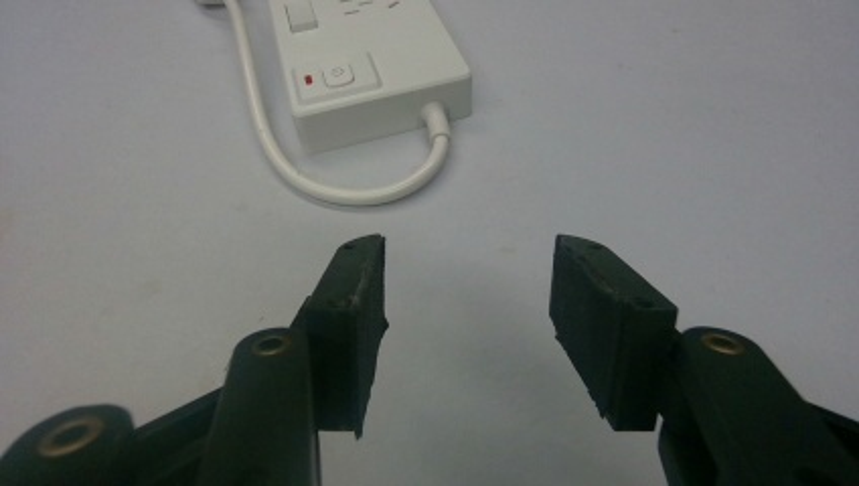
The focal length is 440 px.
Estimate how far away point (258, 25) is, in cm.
27.5
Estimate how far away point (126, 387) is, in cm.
15.4
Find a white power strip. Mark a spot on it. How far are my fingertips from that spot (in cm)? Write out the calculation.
Where the fingertips would meet: pixel (463, 268), depth ≈ 11.2 cm
White power strip: pixel (371, 57), depth ≈ 21.3 cm
Forward = object depth - fingertip depth = 21.3 - 11.2 = 10.1 cm
Right of the fingertips ≈ -3.6 cm
Down from the fingertips ≈ -9.6 cm
Straight-line distance = √(forward² + right² + down²) = √(10.1² + (-3.6)² + (-9.6)²) = 14.4 cm
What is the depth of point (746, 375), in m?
0.06
